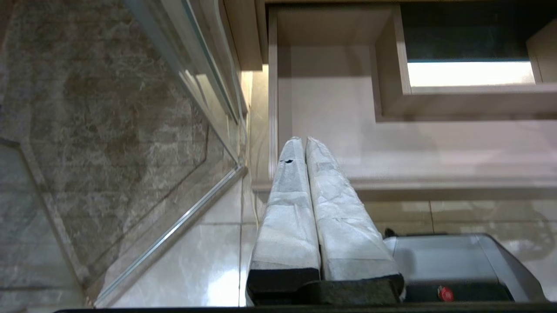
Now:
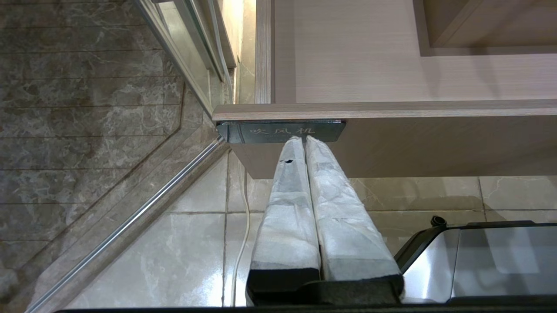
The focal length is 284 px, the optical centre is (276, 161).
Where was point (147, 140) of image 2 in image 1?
[181, 168]
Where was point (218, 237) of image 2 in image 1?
[235, 242]
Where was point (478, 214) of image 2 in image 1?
[428, 225]
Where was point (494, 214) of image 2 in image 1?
[439, 225]
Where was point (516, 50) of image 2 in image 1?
[439, 118]
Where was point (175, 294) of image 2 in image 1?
[204, 284]
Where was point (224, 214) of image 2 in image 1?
[240, 224]
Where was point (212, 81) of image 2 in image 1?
[230, 124]
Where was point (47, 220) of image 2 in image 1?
[108, 229]
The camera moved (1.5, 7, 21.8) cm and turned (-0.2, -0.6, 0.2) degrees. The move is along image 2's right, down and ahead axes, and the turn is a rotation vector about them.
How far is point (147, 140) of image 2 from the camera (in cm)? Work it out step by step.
In image 1: (181, 168)
Lens distortion: small
Corrected for the turn = (181, 168) rotated by (0.2, 0.6, -0.2) degrees = (184, 167)
Shift in x = 184 − 147 = 37 px
Pixels from centre = 184 − 276 = -92 px
Depth = (focal length × move right − pixels from centre × move ahead) ÷ shift = (284 × 1.5 − (-92) × 21.8) ÷ 37 = (426 − (-2005.6)) ÷ 37 = 2431.6 ÷ 37 = 65.7 cm
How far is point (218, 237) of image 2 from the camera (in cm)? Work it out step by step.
In image 1: (235, 242)
Lens distortion: small
Corrected for the turn = (235, 242) rotated by (0.2, 0.6, -0.2) degrees = (238, 241)
Shift in x = 238 − 218 = 20 px
Pixels from centre = 238 − 276 = -38 px
Depth = (focal length × move right − pixels from centre × move ahead) ÷ shift = (284 × 1.5 − (-38) × 21.8) ÷ 20 = (426 − (-828.4)) ÷ 20 = 1254.4 ÷ 20 = 62.7 cm
